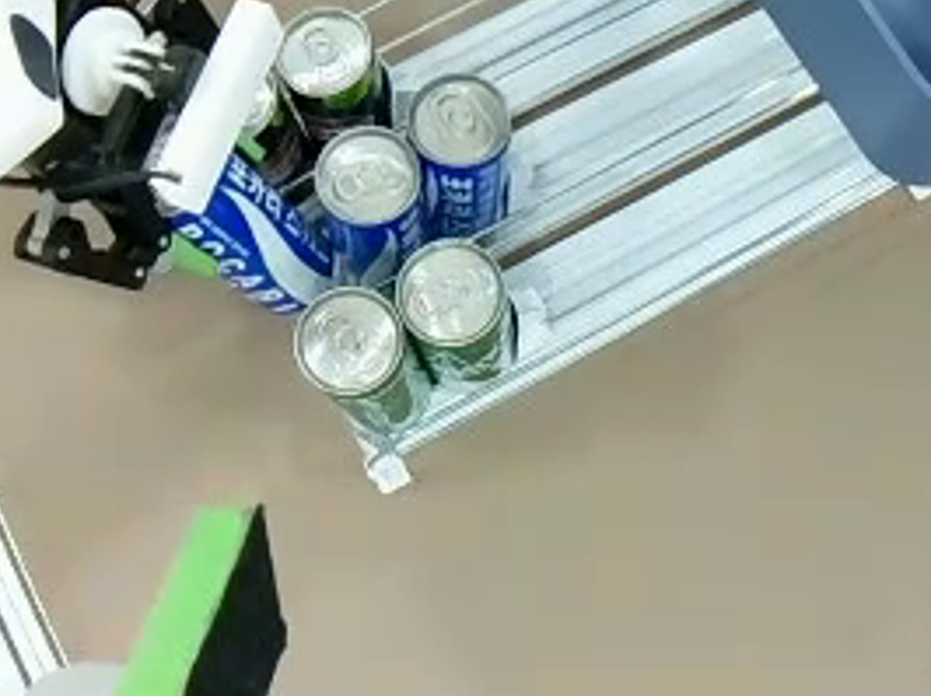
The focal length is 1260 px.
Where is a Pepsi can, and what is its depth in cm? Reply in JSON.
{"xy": [369, 173], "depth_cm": 60.4}
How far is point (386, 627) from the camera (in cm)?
67.1
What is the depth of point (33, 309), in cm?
72.7
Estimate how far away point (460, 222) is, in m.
0.68
